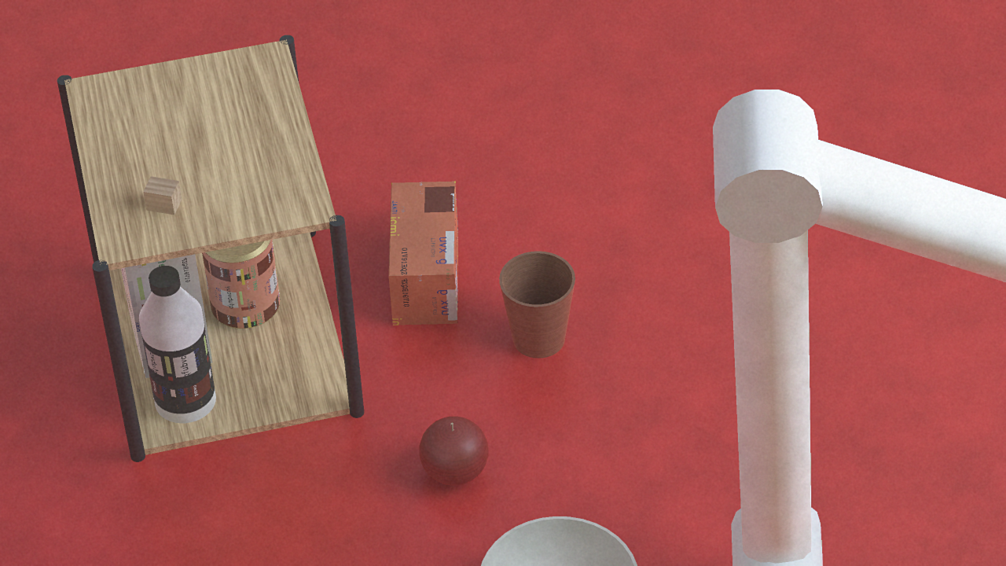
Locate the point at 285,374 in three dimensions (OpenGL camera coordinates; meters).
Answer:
(-0.226, -0.095, -2.863)

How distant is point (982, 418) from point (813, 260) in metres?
0.274

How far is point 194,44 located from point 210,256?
0.471 m

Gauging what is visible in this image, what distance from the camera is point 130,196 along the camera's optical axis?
2659mm

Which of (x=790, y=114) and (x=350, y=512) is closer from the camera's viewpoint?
(x=790, y=114)

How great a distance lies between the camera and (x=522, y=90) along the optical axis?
315.8 cm

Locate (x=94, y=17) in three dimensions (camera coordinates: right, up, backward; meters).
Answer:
(-0.485, 0.315, -3.266)

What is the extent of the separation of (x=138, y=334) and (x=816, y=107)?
832 mm

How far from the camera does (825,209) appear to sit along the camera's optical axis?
2.180m

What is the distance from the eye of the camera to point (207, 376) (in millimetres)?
2796

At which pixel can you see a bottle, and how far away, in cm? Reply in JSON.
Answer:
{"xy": [176, 349], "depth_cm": 273.9}

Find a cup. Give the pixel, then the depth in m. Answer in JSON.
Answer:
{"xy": [537, 301], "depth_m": 2.897}

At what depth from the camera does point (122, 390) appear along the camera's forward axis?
2.718 meters

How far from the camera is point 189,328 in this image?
2.731 metres

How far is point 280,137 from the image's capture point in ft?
8.884

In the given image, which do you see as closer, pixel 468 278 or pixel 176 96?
pixel 176 96

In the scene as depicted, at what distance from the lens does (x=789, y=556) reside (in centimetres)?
251.6

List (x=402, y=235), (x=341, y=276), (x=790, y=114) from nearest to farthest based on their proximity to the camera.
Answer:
(x=790, y=114)
(x=341, y=276)
(x=402, y=235)

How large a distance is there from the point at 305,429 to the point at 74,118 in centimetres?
39.5
